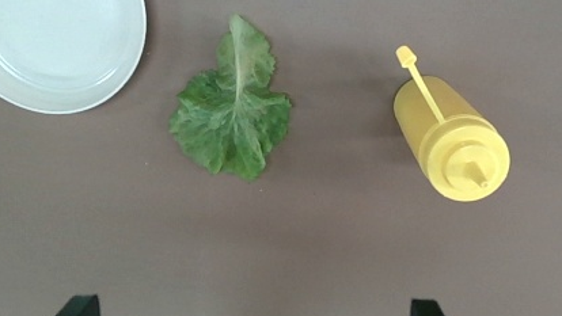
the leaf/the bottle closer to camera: the bottle
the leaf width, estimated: 11.2cm
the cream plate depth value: 51.9cm
